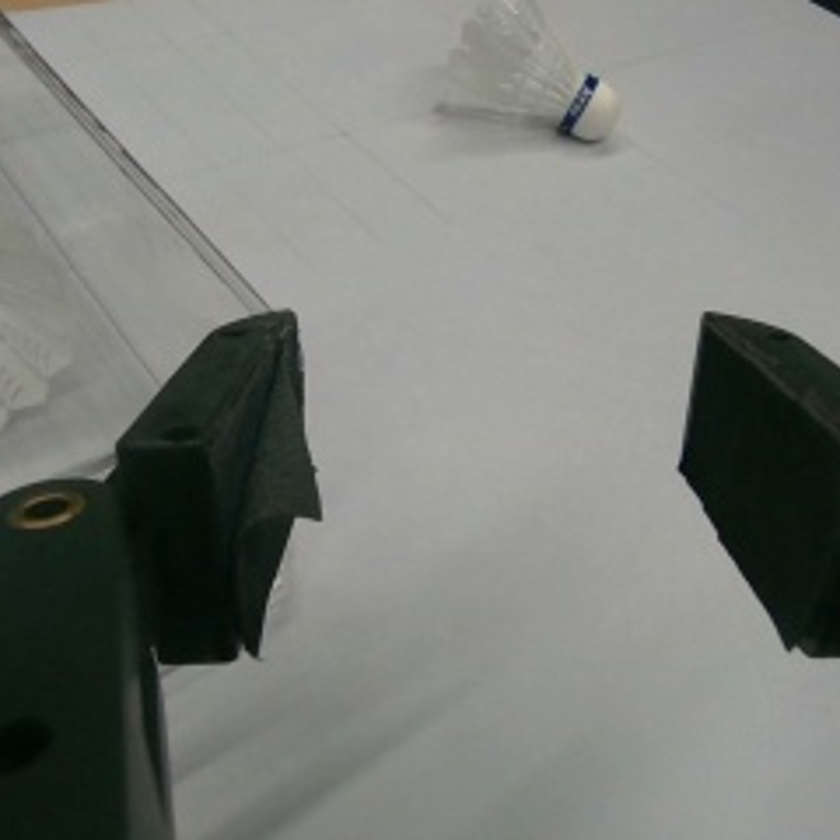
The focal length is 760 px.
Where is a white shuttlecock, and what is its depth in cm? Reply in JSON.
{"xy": [516, 78], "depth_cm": 32.7}
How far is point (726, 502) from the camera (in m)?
0.10
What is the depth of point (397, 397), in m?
0.23
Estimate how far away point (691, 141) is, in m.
0.37
